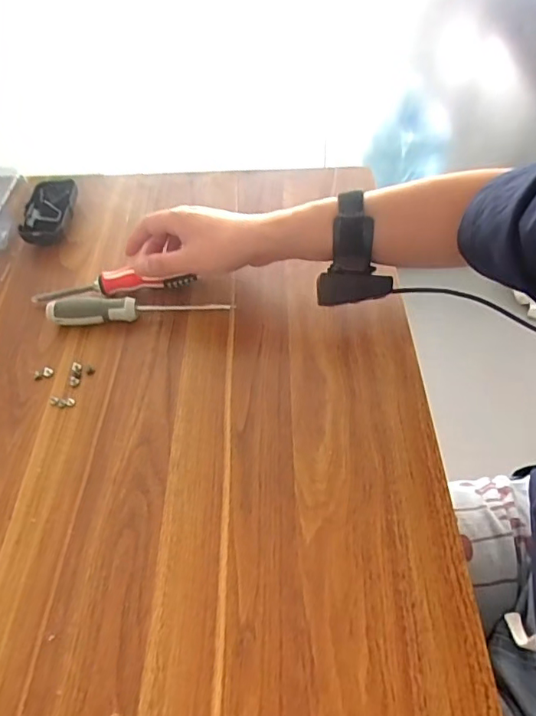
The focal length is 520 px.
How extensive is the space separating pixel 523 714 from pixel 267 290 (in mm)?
436

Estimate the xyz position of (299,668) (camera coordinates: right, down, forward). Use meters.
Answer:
(0.021, 0.201, 0.337)

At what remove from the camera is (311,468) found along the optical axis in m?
0.42

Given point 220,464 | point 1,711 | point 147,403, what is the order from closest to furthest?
point 1,711
point 220,464
point 147,403

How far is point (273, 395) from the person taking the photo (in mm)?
476

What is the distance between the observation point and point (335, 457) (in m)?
0.43

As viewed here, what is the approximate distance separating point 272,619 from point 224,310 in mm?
300

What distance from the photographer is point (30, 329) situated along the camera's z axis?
546 millimetres

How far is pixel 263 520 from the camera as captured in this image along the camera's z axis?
401 millimetres

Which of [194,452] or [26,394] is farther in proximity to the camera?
[26,394]

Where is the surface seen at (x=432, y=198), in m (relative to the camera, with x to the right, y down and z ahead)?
(0.147, -0.142, 0.460)

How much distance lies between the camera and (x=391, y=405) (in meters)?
0.46

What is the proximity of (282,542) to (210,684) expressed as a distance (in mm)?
102

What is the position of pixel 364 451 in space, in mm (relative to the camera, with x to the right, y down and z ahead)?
(81, 78, 432)

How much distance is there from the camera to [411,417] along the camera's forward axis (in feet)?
1.49

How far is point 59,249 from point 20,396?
22.2 cm

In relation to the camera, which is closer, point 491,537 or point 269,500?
point 269,500

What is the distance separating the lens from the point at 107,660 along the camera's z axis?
345 millimetres

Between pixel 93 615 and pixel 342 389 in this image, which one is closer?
pixel 93 615

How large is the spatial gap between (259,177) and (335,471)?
472 mm

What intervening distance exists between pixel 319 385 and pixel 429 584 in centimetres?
18.9

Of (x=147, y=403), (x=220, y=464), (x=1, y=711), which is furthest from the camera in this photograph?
(x=147, y=403)

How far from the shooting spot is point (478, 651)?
33.9 cm
